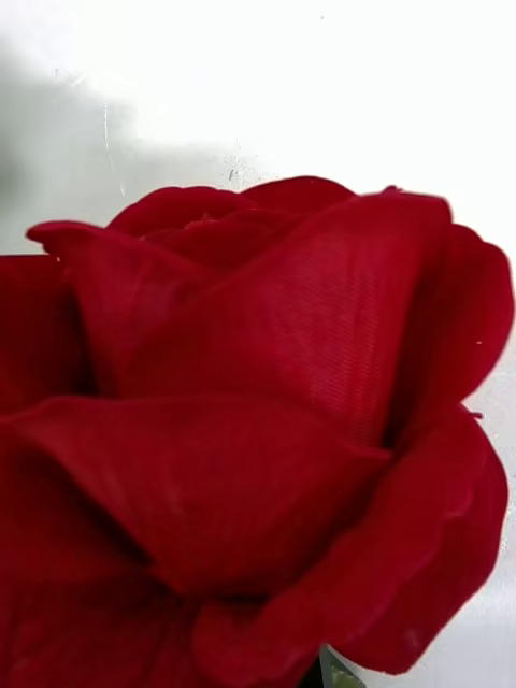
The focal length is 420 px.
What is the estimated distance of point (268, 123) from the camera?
0.325 ft

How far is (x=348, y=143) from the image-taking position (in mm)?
99

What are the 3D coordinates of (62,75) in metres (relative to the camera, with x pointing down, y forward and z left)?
(-0.069, 0.108, 0.049)

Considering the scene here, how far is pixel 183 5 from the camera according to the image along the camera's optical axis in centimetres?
10.1

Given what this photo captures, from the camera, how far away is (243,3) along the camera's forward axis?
0.321 feet

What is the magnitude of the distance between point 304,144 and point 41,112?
7.0cm

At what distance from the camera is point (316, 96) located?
99mm

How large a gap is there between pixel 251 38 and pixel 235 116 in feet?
0.06

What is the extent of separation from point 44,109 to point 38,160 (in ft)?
0.04

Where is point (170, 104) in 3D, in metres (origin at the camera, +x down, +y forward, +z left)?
(-0.059, 0.103, 0.020)

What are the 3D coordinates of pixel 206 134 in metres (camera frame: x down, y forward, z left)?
(-0.051, 0.102, 0.011)

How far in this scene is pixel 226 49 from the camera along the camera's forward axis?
9.9cm

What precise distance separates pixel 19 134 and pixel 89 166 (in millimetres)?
22

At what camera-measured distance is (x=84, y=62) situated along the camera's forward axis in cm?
10.6

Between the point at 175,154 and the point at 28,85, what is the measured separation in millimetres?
45

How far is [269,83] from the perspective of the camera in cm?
9.8

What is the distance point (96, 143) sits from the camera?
4.22 inches

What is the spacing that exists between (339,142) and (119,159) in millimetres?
55
